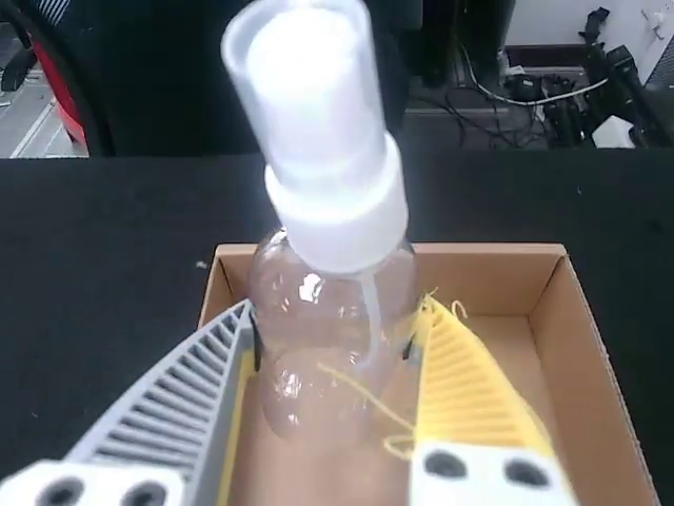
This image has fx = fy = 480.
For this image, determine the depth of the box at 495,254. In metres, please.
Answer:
The box at 495,254 sits about 0.214 metres away.
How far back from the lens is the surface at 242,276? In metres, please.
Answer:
0.217 metres, roughly.
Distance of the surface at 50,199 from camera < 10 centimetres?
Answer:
no
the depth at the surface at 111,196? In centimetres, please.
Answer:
Roughly 31.5 centimetres.
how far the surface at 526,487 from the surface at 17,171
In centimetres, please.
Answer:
About 37.6 centimetres.
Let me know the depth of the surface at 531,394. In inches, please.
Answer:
8.5 inches.
